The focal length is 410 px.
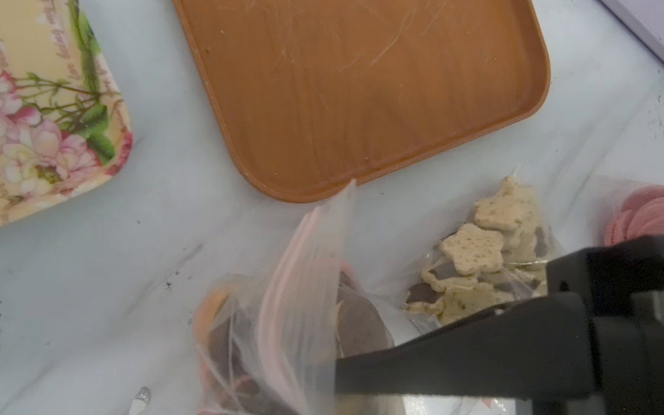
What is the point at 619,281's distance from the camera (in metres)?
0.098

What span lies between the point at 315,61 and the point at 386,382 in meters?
0.172

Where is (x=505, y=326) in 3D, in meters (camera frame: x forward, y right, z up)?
(0.090, 0.039, -0.025)

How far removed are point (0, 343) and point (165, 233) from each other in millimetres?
73

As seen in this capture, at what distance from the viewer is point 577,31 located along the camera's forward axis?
1.025 ft

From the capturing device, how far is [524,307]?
0.090m

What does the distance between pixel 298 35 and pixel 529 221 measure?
15.6 centimetres

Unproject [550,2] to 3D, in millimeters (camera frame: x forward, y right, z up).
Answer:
(305, 155, 135)

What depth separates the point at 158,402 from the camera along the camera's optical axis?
0.579 feet

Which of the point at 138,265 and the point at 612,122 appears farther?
the point at 612,122

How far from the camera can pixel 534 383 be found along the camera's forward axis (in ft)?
0.281

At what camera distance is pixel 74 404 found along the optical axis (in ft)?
0.543

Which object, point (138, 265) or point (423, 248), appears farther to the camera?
point (423, 248)

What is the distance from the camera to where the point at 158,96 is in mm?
196

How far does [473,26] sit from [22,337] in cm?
28.5

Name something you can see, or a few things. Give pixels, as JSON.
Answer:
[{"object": "limp ziploc bag", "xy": [304, 332]}]

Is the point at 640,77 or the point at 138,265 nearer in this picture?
the point at 138,265

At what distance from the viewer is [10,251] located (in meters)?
0.166
